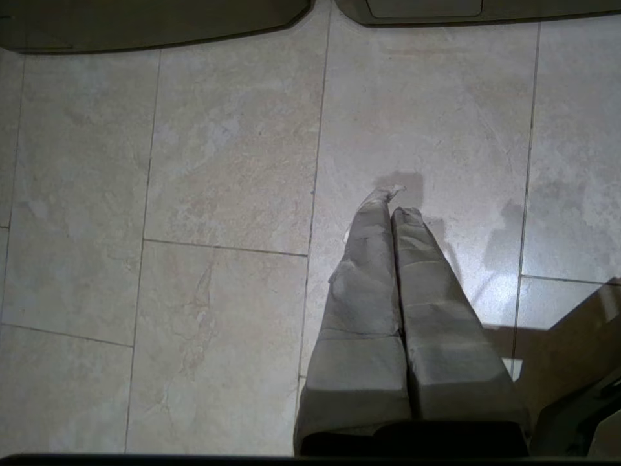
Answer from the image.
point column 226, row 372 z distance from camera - 78.0 centimetres
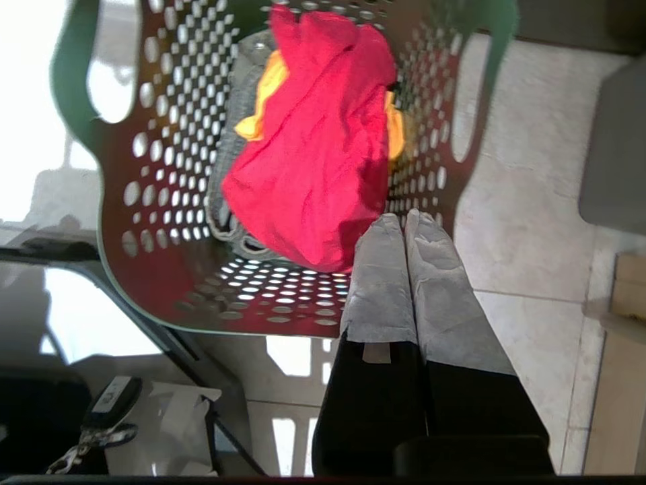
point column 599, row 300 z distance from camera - 66.3 centimetres
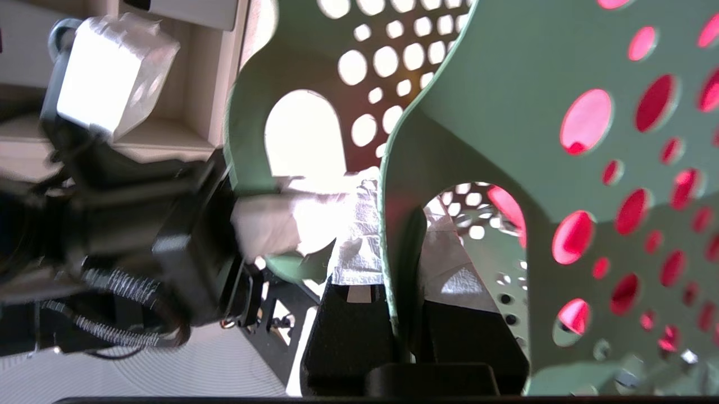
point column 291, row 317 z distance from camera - 56.2 centimetres
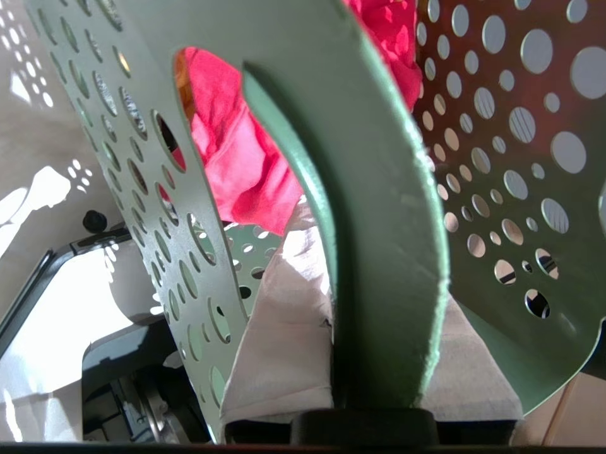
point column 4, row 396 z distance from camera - 42.4 centimetres
